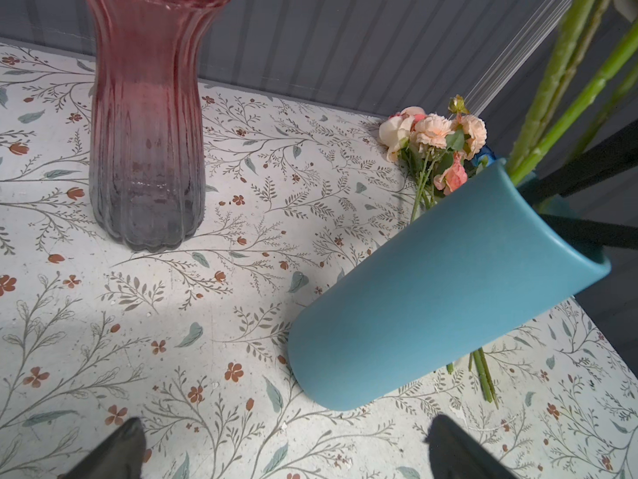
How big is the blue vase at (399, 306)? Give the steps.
Actual span: about 19.8 cm
Opposite edges: (292, 370), (544, 222)
Span in the image = sqrt((544 - 292)^2 + (370 - 222)^2) = 292 px
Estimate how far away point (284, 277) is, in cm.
33.6
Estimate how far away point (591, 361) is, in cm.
46.0
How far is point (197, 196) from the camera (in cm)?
27.2
